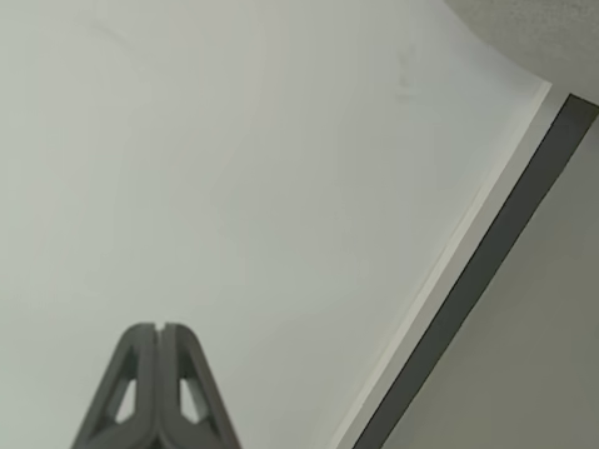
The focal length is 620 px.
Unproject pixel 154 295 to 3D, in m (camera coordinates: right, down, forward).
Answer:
(-0.153, 0.074, 0.631)

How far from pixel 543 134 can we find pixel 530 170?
39mm

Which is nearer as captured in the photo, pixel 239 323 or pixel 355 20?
pixel 355 20

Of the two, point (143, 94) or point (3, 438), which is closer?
point (143, 94)

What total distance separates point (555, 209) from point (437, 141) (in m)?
0.148

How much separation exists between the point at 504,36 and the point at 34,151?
38.2 cm

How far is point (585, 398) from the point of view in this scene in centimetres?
59.7

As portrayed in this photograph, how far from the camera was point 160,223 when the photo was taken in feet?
1.966

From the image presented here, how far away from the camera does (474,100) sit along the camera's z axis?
64.5cm

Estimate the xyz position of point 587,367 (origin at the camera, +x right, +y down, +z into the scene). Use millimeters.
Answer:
(258, 132, 605)

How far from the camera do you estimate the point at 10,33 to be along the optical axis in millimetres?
491

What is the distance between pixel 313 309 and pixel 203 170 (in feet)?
0.693

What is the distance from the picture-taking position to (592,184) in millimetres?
664

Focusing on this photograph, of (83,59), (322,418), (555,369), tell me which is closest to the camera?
(83,59)

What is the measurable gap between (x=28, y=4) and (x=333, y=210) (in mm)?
344

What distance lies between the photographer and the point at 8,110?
514 mm

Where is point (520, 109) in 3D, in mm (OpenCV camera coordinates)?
(209, -109, 666)

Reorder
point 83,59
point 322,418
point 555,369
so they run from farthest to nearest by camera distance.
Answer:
point 322,418
point 555,369
point 83,59

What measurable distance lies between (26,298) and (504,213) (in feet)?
1.667

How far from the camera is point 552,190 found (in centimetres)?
70.3

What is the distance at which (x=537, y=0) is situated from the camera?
325 millimetres

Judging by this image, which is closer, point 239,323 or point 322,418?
point 239,323

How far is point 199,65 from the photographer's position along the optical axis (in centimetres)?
55.0
